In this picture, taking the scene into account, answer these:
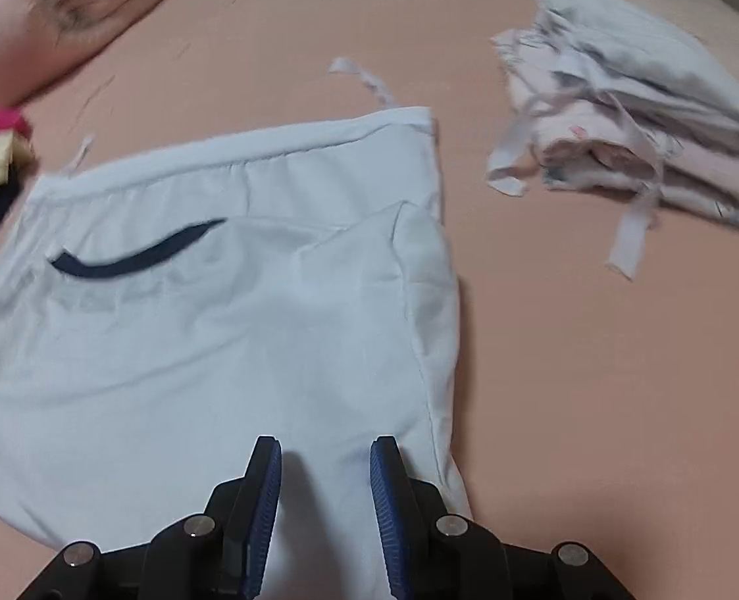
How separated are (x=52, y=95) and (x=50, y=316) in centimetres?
68.3

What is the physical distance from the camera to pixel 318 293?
176 millimetres

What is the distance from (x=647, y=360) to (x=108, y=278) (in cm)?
29.6

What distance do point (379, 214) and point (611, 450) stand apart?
0.142 metres

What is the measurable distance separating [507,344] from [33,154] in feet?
1.986

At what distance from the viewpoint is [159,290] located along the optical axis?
7.85 inches

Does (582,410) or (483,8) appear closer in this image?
(582,410)

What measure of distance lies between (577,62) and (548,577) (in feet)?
0.787

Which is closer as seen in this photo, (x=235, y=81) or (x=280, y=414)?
(x=280, y=414)

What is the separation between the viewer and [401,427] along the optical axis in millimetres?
136

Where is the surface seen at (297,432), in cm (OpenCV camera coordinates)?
(-2.7, 5.0, 14.4)

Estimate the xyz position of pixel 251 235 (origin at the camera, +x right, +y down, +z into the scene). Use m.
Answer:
(-0.063, -0.035, 0.207)

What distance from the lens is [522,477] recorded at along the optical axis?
0.428 ft

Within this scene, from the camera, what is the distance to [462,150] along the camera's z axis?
22.5cm

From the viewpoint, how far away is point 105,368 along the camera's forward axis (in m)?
0.177

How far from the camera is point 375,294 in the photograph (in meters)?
0.162

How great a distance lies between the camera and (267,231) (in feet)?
0.675

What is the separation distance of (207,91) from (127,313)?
0.251 metres

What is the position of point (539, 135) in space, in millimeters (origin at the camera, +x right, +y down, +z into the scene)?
(97, -93, 200)

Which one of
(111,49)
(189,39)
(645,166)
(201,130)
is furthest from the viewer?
(111,49)

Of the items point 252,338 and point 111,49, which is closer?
point 252,338

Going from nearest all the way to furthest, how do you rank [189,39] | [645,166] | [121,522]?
[121,522], [645,166], [189,39]

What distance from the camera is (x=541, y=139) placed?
0.649 ft
